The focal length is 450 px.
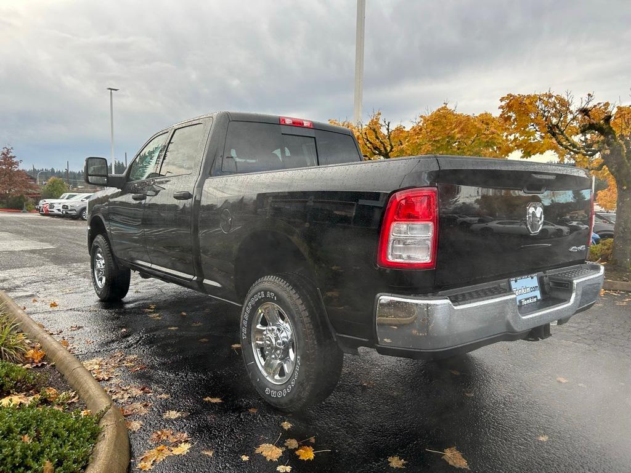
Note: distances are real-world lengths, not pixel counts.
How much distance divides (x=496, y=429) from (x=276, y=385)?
1443 millimetres

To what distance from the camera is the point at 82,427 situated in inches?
94.7

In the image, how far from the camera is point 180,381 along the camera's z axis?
3539 millimetres

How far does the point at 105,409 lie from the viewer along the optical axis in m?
2.64

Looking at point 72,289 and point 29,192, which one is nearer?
point 72,289

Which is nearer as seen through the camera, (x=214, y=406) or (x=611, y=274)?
(x=214, y=406)

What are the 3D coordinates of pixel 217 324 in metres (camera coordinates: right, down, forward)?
(-1.11, 0.99, 5.10)

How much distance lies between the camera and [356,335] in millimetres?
2555

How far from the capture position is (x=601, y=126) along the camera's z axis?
8.48 m

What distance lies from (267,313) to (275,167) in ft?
5.10

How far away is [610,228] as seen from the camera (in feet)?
51.5

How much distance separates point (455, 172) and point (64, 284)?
270 inches

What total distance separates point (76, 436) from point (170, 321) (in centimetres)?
288

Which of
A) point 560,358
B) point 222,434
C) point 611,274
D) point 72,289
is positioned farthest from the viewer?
point 611,274

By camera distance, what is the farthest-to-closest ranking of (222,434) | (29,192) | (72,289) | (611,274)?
(29,192) → (611,274) → (72,289) → (222,434)

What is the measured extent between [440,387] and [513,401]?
0.52 meters

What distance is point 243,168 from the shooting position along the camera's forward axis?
3.94 m

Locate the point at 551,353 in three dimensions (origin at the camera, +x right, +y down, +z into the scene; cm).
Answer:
(226, 112, 433)

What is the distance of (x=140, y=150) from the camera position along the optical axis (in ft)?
17.4

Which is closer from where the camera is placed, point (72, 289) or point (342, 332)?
point (342, 332)

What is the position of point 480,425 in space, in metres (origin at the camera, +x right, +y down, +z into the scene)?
(1.07, 1.23, 2.93)

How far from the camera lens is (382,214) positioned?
232 centimetres

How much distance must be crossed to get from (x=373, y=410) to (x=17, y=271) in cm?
795
